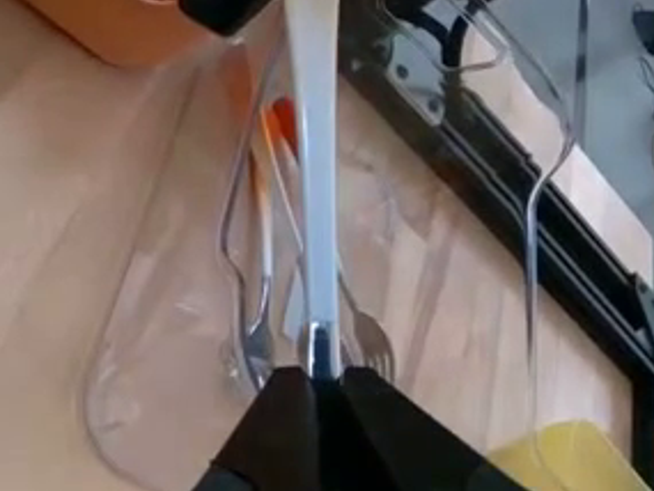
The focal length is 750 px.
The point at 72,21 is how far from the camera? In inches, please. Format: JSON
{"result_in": 11.9}
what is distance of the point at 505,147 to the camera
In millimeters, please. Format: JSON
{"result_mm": 540}
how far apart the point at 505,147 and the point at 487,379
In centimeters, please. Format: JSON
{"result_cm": 17.2}
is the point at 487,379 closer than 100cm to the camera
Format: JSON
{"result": true}
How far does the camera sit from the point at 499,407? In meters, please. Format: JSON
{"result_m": 0.455}
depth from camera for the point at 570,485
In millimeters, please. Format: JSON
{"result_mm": 399}
